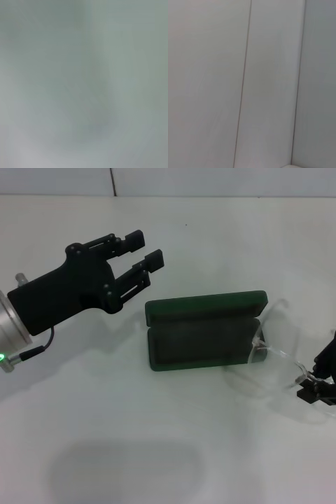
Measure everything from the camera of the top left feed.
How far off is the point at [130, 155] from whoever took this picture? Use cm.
30.5
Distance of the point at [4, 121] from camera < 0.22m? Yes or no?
no
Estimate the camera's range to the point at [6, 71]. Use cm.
35.8
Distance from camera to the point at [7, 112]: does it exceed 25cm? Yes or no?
yes
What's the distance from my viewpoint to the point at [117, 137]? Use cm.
31.3
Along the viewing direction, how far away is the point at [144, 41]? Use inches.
13.5
